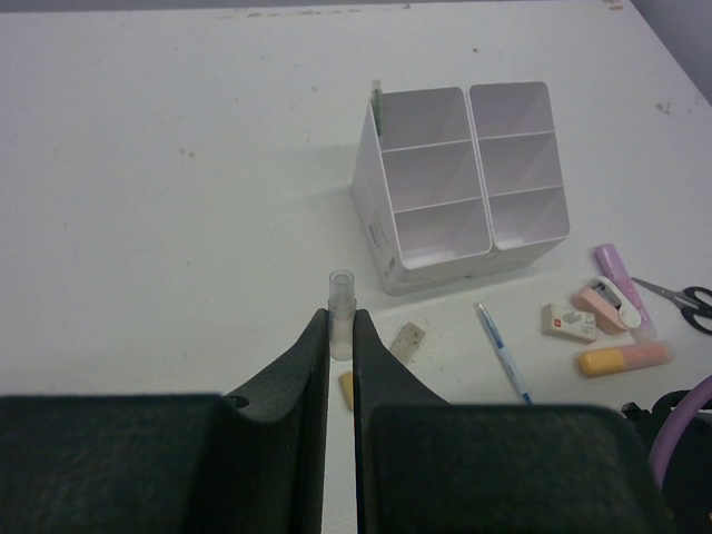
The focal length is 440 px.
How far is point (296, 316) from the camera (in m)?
0.42
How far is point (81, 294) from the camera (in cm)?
39.5
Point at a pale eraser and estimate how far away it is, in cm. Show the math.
Position in the image: (562, 322)
Edge pixels: (541, 317), (596, 329)
Apparent size = sqrt((596 - 541)**2 + (329 - 317)**2) = 56 px
Actual size ~ 5.7 cm
Depth = focal length * actual size / apparent size = 440 * 5.7 / 56 = 44.8 cm
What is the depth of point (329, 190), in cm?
49.0
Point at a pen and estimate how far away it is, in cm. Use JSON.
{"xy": [505, 356], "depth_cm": 43.7}
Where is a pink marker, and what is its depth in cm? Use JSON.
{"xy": [606, 255], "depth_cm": 50.1}
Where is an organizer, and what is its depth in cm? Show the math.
Position in the image: (458, 186)
Edge pixels: (354, 200), (559, 166)
Apparent size = sqrt((559 - 354)**2 + (200 - 166)**2) = 208 px
Actual size ~ 21.3 cm
Depth = focal length * actual size / apparent size = 440 * 21.3 / 208 = 45.1 cm
